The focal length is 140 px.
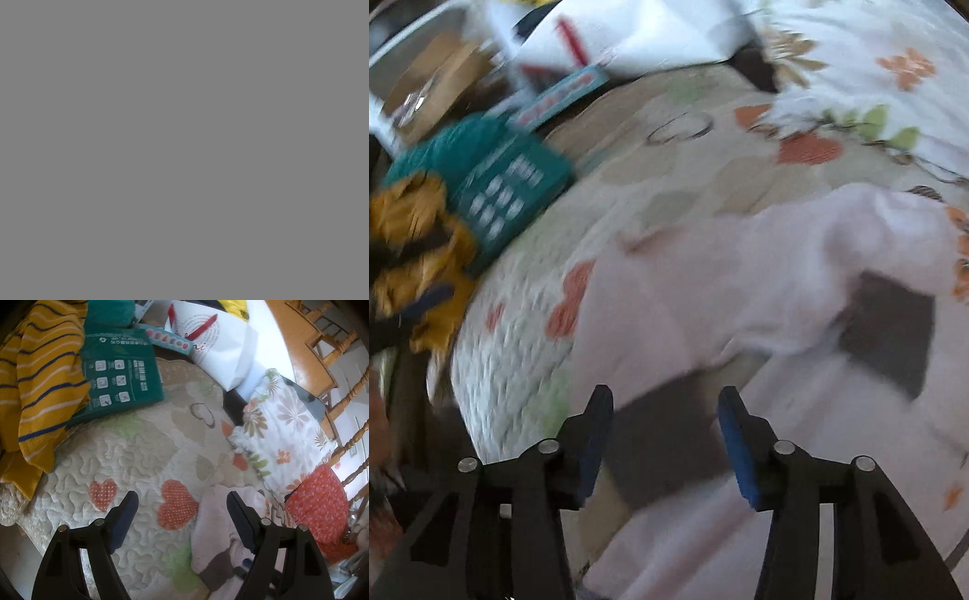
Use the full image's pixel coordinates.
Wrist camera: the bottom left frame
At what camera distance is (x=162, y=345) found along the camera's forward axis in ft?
1.119

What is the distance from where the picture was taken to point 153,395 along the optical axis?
290mm

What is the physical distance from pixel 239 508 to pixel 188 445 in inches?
10.05

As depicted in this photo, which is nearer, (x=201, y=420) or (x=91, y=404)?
(x=91, y=404)

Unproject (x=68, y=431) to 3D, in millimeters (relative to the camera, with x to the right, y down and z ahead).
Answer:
(-179, -35, 166)

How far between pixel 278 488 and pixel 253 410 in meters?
0.349

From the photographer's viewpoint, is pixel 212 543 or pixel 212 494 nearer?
pixel 212 543

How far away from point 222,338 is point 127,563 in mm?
655

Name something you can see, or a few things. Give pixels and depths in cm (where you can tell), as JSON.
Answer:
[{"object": "green package", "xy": [120, 376], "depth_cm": 21.8}, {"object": "white paper bag", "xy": [218, 348], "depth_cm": 41.3}, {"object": "red patterned cloth", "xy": [320, 503]}, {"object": "quilted heart-print mat", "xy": [138, 450], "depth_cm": 23.8}, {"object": "small pale pink garment", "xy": [213, 521], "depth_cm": 26.9}, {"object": "floral pillow", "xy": [283, 429], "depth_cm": 45.3}]

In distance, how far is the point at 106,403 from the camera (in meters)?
0.205

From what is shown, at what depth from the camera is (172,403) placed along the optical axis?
14.66 inches

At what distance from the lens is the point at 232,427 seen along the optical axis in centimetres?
56.3

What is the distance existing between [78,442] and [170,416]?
22.2cm

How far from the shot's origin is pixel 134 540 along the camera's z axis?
163mm

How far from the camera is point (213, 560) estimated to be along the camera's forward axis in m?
0.214

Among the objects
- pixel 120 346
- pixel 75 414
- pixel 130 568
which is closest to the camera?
pixel 130 568

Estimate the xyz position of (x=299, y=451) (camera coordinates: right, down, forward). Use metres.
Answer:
(0.475, -0.013, 0.433)

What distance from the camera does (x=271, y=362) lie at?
0.498 m
